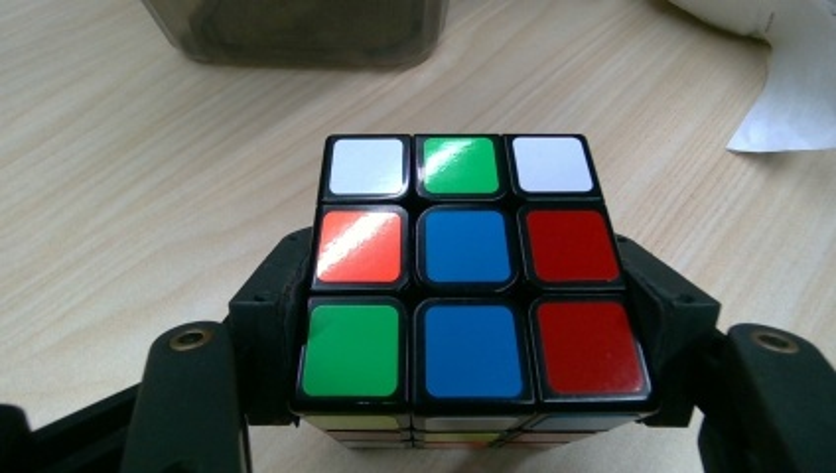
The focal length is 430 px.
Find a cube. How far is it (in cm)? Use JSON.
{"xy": [470, 270], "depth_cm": 7.0}
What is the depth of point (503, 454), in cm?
11.1
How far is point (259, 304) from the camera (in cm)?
6.3
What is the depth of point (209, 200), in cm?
15.4
